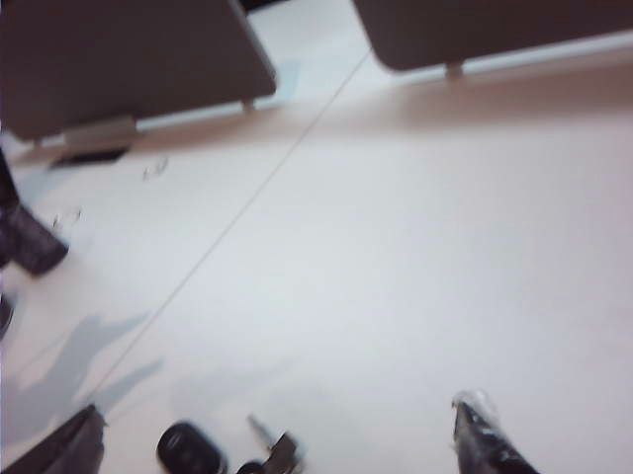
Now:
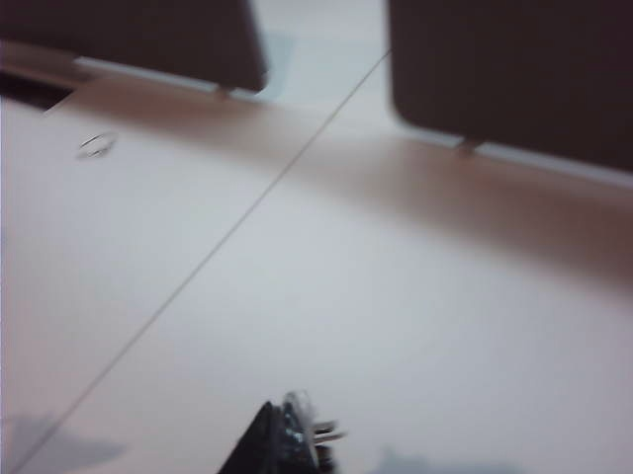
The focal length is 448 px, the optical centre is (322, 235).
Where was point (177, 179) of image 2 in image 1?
[215, 171]
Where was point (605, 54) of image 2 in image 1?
out of view
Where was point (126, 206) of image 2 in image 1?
[177, 200]
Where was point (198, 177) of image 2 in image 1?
[231, 165]
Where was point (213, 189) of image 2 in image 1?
[243, 169]
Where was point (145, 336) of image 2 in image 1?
[195, 273]
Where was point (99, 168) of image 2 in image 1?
[156, 183]
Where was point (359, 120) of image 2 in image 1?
[360, 89]
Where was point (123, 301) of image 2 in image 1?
[176, 257]
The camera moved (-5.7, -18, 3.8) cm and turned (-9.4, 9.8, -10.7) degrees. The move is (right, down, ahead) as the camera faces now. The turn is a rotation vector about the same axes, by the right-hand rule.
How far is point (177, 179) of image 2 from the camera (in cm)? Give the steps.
Match in image 1: (215, 171)
Lens distortion: small
With the camera's turn undone = (215, 171) rotated by (9.4, -9.8, 10.7) degrees = (146, 59)
Shift in y = 59 - 179 = -120 px
Pixels from centre = 59 - 235 = -176 px
Depth = (focal length × move down - pixels from centre × move ahead) / shift = (448 × (-18) - (-176) × 3.8) / (-120) = (-8064 - (-668.8)) / (-120) = -7395.2 / (-120) = 61.6 cm
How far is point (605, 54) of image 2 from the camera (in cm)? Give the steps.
Match in image 1: out of view, so can't triangulate
Depth ≈ 38.2 cm
